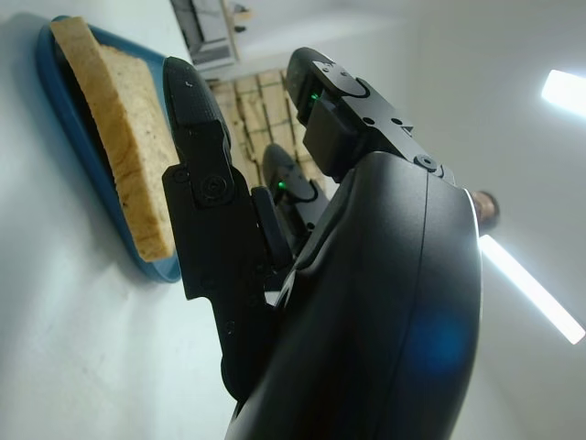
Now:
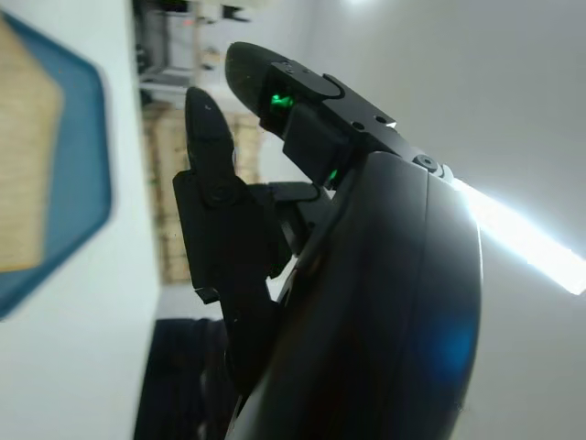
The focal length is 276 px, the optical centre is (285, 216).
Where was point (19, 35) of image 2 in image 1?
[109, 47]
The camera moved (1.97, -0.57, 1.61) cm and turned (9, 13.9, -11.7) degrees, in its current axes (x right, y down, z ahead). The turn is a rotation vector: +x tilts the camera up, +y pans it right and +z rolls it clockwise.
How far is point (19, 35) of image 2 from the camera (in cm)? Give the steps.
In image 1: (109, 47)
Lens distortion: too large to triangulate
Depth by eye ≈ 16.8 cm
